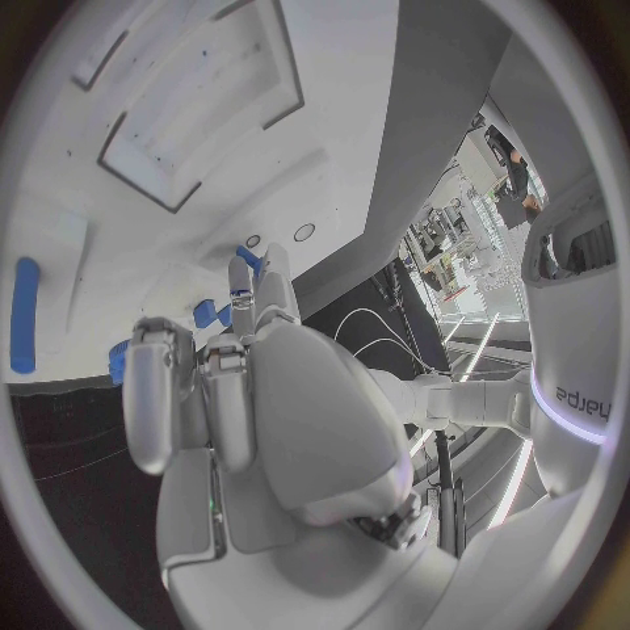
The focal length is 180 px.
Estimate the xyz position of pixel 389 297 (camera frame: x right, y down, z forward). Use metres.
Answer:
(0.354, -0.059, 0.735)

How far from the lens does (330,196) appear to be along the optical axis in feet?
0.45

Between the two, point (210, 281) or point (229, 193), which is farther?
point (210, 281)

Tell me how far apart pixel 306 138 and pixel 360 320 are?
2.641ft

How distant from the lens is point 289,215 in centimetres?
13.2

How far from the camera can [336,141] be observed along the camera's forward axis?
3.60 inches

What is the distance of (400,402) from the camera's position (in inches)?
11.93

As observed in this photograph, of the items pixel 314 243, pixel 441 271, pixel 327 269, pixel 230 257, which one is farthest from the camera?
pixel 441 271

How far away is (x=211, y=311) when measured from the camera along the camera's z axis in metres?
0.16

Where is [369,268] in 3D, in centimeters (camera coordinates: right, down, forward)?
(17.9, -10.8, 50.1)

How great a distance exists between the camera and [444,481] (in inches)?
14.37

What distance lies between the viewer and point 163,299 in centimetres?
12.3

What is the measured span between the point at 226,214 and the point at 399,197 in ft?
0.73

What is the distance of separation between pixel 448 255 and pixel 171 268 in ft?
12.80

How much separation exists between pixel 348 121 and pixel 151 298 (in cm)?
17.8

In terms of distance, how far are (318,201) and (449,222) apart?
3.71 m

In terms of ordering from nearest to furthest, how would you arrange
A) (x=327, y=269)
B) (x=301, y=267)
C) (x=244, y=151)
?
(x=244, y=151) < (x=301, y=267) < (x=327, y=269)

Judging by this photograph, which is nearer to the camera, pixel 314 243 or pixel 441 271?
pixel 314 243

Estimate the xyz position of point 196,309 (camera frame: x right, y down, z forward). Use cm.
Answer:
(-11.6, -0.4, 16.0)

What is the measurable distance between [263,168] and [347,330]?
0.79 meters

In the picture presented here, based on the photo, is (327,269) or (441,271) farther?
(441,271)

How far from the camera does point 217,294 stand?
16.7cm

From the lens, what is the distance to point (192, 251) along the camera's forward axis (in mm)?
105
